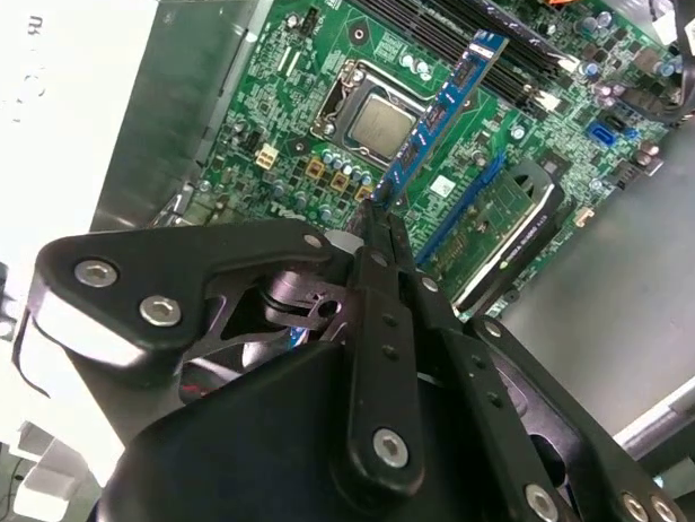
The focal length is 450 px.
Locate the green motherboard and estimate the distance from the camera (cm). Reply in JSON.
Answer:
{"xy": [290, 94], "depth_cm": 27.0}

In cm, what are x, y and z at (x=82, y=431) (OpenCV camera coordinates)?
(-4.4, 2.8, 7.3)

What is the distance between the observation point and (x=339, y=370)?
0.085 m

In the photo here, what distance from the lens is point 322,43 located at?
0.838 ft

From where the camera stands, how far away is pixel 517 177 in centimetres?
25.9

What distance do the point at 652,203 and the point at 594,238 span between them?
0.041m

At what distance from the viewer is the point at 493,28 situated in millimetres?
246

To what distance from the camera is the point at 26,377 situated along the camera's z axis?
8.2 cm

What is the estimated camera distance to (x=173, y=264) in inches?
3.33

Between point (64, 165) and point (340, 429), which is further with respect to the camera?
point (64, 165)

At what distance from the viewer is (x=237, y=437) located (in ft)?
0.210

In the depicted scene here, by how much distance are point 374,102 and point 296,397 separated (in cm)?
22.5

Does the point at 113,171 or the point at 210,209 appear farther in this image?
the point at 210,209

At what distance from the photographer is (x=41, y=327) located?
0.237ft

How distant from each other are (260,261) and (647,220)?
0.847 ft

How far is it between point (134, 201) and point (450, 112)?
14.4 cm

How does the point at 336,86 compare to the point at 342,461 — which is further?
the point at 336,86

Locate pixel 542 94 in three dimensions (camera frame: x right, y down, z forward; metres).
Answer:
(0.110, -0.094, 0.252)
